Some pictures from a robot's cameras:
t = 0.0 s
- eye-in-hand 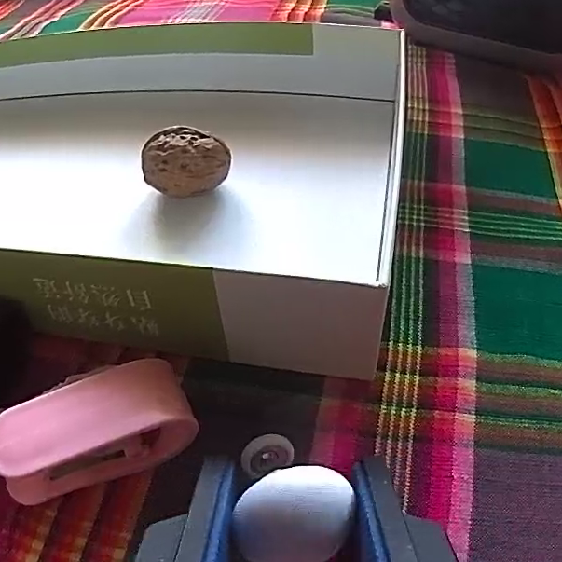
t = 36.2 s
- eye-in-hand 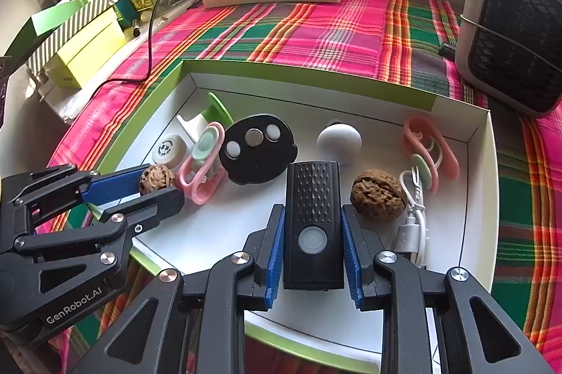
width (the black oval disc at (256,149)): 45 mm
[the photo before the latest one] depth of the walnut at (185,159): 176 mm
